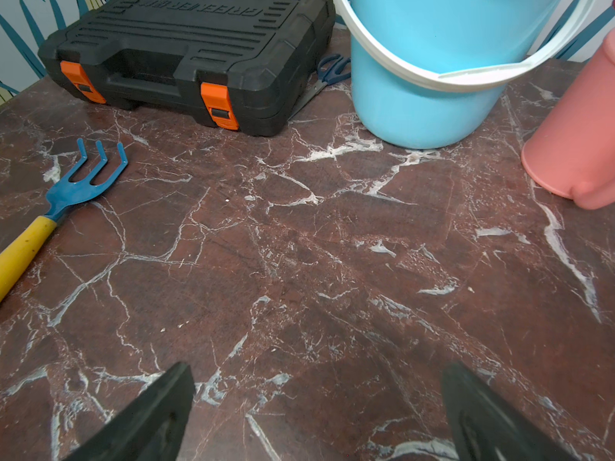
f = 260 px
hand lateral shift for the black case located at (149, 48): left: 23 cm
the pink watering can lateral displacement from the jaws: right: 25 cm
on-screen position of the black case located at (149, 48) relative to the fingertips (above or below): above
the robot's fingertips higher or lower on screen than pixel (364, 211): lower
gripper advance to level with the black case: 34 cm
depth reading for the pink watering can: 22 cm
